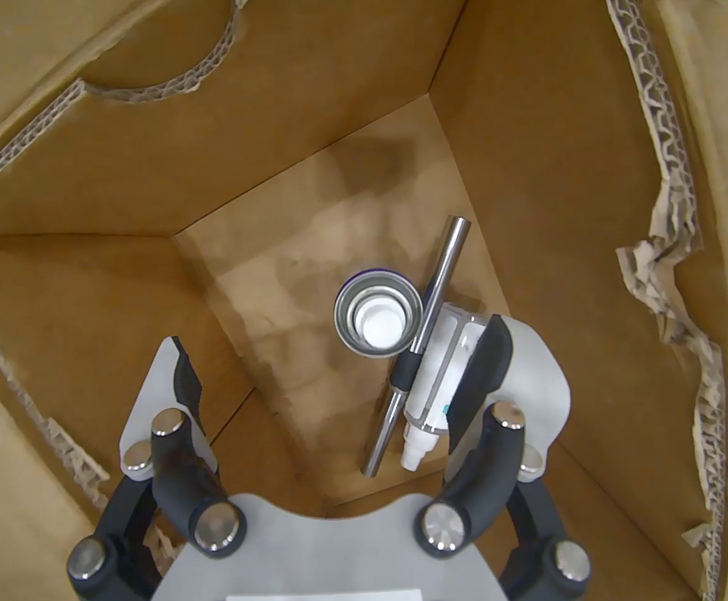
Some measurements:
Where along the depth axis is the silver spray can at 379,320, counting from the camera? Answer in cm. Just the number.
14.2
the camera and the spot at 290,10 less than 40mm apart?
No.
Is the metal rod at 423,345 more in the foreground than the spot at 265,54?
No.
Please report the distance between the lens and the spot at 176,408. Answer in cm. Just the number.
8.5
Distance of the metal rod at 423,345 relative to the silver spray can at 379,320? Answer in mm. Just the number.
103
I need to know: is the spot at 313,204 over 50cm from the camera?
No.
